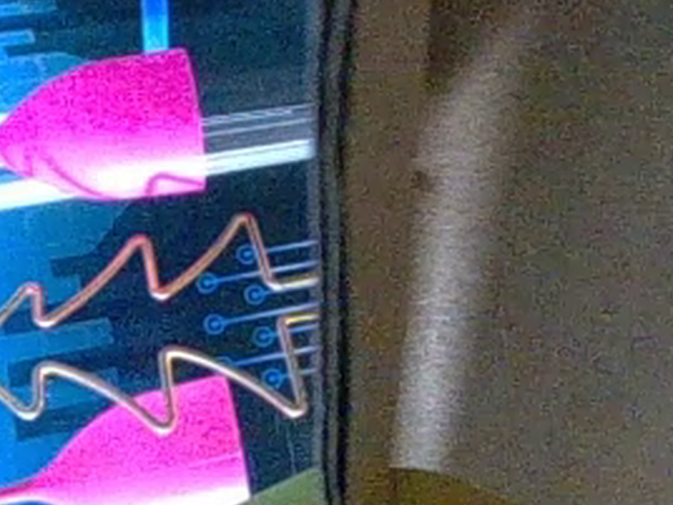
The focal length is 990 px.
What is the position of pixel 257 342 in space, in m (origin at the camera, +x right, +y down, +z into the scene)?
(-0.066, 0.075, 0.850)

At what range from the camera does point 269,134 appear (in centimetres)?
86.8

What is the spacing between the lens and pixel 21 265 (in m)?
0.84

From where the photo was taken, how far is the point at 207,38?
710 mm

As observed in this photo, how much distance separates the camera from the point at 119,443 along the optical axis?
0.56 meters

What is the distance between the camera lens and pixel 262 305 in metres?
0.86

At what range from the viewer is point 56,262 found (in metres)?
0.85

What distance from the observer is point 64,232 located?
2.802 ft

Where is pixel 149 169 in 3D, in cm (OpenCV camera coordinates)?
(-10.0, -4.6, 53.3)

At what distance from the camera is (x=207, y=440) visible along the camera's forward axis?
21.98 inches

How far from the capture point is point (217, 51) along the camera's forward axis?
736mm
